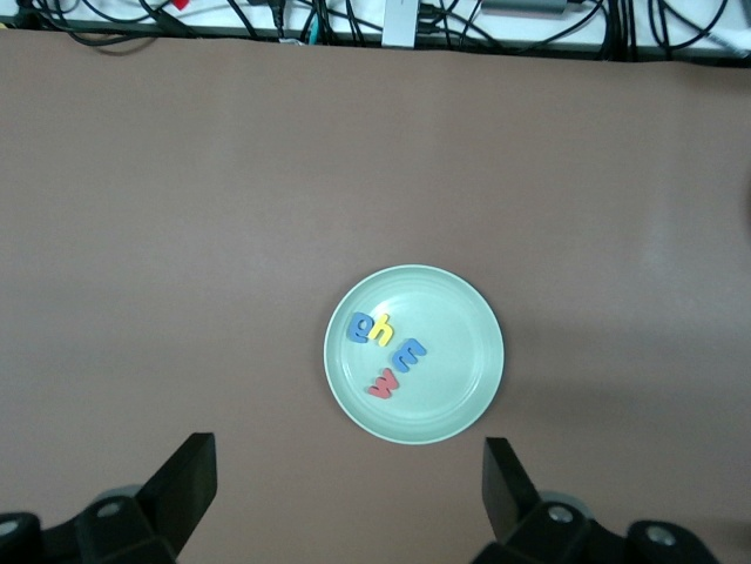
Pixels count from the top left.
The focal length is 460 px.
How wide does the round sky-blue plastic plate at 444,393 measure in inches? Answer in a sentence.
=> I'd say 7.9in.
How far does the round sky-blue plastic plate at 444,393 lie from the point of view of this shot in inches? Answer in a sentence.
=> Its depth is about 20.5in.
